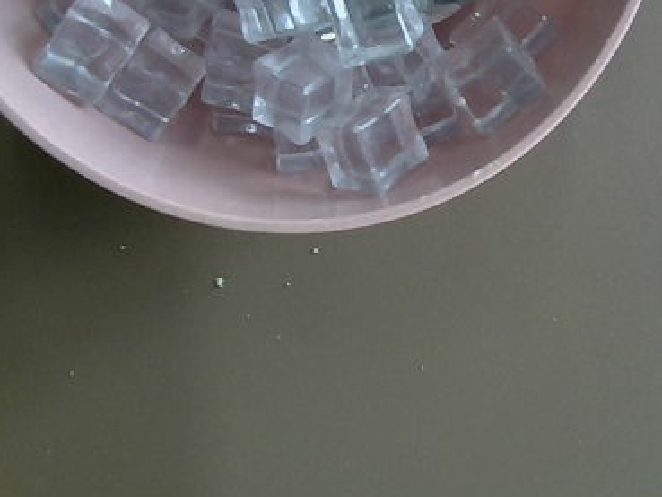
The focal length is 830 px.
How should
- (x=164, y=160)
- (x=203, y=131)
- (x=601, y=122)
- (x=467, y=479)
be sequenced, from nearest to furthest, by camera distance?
(x=164, y=160)
(x=203, y=131)
(x=601, y=122)
(x=467, y=479)

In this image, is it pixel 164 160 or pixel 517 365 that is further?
pixel 517 365

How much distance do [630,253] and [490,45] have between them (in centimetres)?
12.6

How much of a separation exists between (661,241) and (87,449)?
0.24m

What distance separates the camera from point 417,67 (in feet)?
0.77

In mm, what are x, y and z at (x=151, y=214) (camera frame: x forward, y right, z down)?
(318, -67, -13)

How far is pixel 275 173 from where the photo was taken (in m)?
0.26

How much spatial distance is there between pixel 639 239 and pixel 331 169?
14.4 cm

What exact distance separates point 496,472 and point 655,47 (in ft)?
0.58

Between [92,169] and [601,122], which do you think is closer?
[92,169]

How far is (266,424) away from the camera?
0.33m

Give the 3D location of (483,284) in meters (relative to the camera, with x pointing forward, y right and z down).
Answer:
(0.320, 0.059, 0.014)

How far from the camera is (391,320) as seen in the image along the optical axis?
323mm

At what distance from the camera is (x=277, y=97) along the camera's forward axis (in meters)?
0.24

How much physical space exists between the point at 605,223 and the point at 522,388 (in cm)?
7.3

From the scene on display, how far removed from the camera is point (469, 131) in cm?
24.1

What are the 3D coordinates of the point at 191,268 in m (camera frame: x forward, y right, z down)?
(0.321, -0.052, 0.007)

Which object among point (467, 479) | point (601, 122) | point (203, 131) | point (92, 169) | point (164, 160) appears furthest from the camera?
point (467, 479)

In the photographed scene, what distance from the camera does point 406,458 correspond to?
0.33m

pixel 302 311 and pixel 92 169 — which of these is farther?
pixel 302 311

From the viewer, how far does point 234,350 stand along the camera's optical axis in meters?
0.33

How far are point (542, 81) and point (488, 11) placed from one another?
30 mm

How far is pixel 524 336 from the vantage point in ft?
1.06
